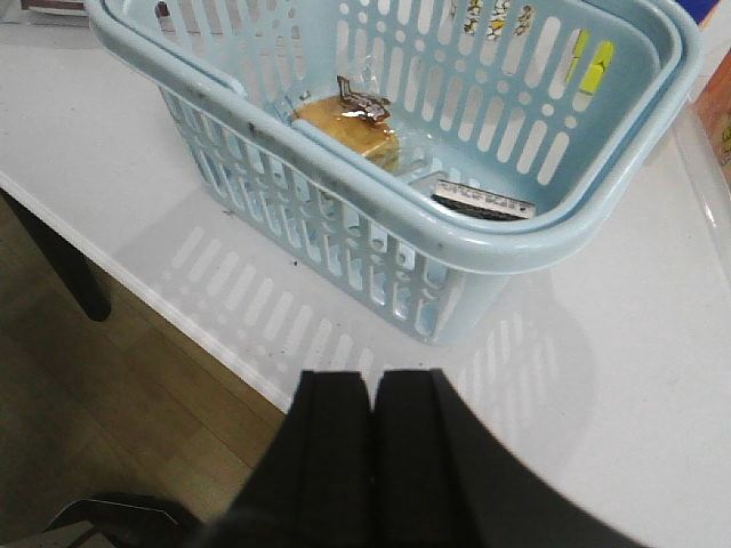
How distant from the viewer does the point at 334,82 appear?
1.749 ft

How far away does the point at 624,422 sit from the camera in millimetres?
382

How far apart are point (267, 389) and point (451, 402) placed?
0.306 metres

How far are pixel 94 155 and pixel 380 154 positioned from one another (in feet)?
0.820

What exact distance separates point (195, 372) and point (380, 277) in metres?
0.953

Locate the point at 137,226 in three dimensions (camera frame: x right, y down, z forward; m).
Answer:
(-0.181, -0.028, 0.455)

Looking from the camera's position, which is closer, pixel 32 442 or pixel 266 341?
pixel 266 341

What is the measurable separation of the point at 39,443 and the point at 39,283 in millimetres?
384

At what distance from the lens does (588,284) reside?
0.440 metres

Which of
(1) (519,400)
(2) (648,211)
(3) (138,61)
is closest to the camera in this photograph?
(3) (138,61)

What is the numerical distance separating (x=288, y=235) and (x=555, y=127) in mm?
210

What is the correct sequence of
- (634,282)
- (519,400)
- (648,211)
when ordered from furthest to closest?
(648,211)
(634,282)
(519,400)

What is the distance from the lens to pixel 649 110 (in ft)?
0.924

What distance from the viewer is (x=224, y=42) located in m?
0.423

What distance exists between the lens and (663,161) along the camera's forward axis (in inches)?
20.14

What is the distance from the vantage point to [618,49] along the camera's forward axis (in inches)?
13.76

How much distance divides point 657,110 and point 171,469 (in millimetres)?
1099

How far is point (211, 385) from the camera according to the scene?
1.208 metres

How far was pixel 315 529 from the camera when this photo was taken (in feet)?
0.232

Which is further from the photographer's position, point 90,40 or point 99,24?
point 90,40

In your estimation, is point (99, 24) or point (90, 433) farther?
point (90, 433)

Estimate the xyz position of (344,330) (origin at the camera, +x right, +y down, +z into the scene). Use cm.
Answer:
(-1.3, 5.1, 41.2)

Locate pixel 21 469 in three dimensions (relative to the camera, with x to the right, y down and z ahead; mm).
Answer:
(-668, 410, 1111)
